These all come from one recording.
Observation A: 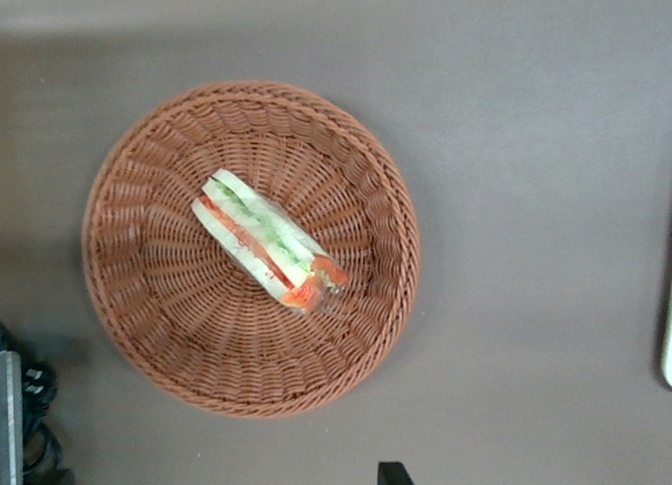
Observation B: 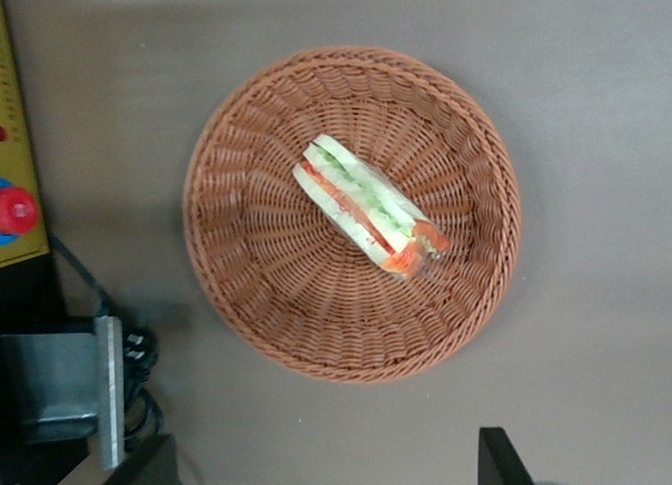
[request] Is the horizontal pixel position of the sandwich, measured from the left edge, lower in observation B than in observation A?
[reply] no
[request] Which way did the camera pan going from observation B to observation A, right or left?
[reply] right
